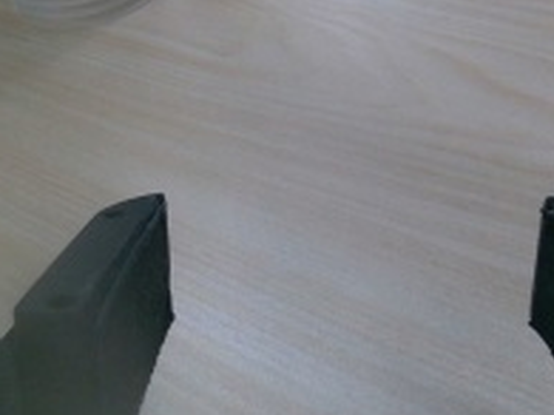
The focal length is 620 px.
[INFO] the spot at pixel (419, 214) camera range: 16.6 cm
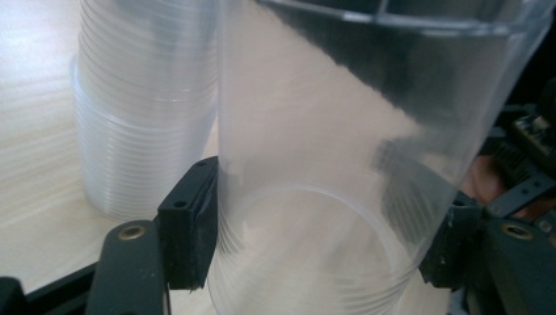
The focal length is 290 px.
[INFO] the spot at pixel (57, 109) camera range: 21.7 cm
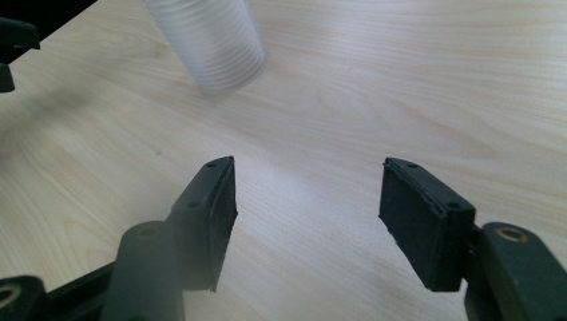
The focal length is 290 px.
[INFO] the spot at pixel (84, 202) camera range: 21.9 cm
